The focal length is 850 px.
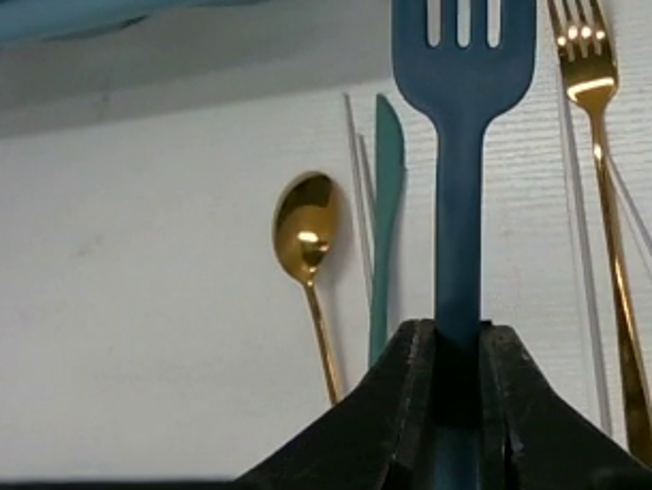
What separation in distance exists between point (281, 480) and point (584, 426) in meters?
0.035

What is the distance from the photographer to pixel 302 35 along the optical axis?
1.424 feet

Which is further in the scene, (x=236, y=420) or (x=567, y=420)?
(x=236, y=420)

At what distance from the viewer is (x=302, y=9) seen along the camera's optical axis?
0.435m

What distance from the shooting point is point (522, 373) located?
112 mm

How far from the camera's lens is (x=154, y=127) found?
0.485 metres

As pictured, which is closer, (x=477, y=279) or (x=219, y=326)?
(x=477, y=279)

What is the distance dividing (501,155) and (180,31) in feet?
0.681

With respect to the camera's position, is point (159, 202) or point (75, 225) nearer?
point (159, 202)

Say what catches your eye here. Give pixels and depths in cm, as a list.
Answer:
- blue fork [460, 84]: 12.9 cm

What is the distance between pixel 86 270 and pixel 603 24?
1.047ft

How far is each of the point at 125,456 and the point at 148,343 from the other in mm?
63

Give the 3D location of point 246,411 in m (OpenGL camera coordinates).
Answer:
(-0.038, -0.084, -0.437)

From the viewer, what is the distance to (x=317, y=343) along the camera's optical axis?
1.366 ft

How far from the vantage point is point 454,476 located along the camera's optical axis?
0.423ft

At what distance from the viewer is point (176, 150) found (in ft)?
1.561

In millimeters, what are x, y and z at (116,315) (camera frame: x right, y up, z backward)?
(-114, -39, -492)

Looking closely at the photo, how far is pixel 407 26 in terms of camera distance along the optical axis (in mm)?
128
